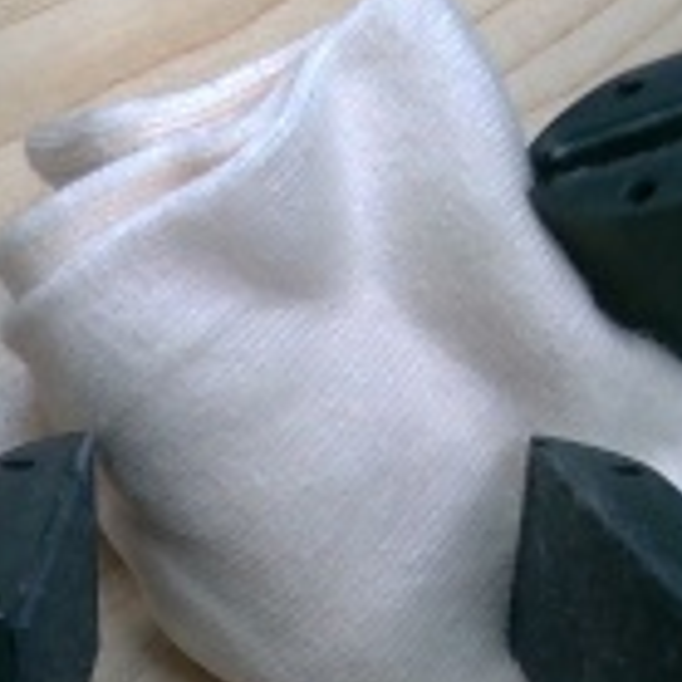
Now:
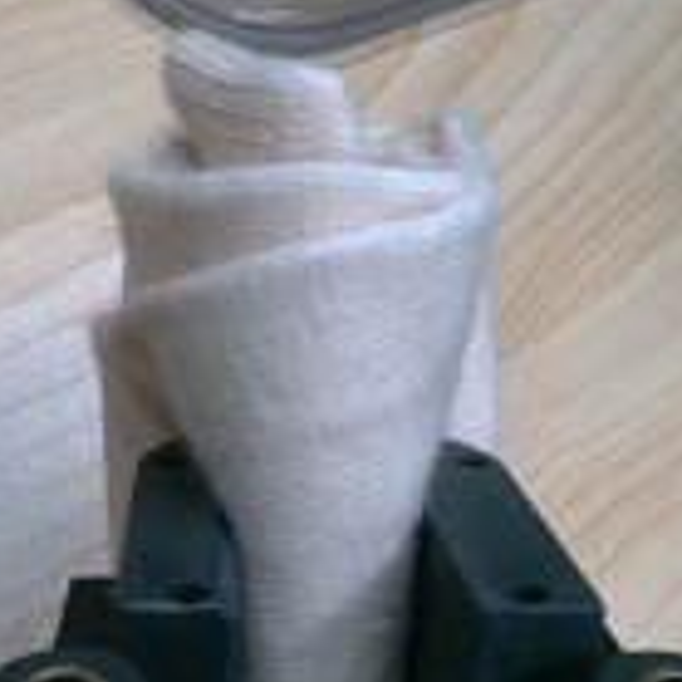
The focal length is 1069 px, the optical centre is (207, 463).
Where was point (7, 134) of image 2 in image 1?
out of view
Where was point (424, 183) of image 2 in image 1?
moved
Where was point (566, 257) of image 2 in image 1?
out of view
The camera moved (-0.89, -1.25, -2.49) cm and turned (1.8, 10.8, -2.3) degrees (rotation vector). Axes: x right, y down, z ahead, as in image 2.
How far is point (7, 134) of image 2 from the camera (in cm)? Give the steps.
In image 1: out of view, so can't triangulate
Estimated depth ~ 18.7 cm
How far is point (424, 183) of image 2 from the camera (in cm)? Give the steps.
In image 1: it moved, so can't triangulate
Estimated depth ~ 8.4 cm
